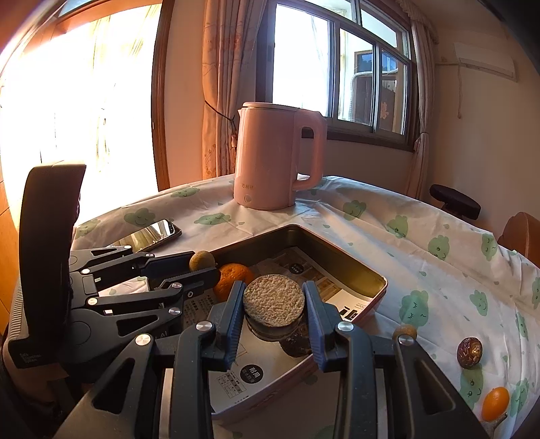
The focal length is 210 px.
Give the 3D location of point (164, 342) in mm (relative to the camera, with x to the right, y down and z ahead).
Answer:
(-44, 45, 68)

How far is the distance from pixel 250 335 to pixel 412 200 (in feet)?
1.280

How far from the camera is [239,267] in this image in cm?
20.8

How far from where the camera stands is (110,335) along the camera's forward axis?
0.228ft

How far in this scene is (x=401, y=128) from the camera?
1686 mm

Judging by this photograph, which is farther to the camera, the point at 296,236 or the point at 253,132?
the point at 253,132

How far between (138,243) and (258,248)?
202 millimetres

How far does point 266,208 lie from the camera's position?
42.1 centimetres

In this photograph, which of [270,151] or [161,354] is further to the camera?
[270,151]

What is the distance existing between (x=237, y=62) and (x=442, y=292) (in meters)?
1.078

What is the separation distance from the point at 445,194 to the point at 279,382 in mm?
2086

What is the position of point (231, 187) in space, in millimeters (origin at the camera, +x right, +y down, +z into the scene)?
(-97, -107, 483)

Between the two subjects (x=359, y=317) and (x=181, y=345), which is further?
(x=359, y=317)

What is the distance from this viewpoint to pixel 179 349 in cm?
6.1

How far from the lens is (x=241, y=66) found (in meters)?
0.739

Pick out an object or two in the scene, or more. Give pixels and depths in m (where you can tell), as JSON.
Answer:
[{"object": "shrivelled brown fruit", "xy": [470, 351]}, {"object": "small orange citrus", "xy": [495, 404]}, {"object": "halved dark-skinned fruit", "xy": [272, 301], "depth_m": 0.104}]

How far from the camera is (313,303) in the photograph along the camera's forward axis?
0.310 ft

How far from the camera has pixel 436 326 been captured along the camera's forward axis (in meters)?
0.168
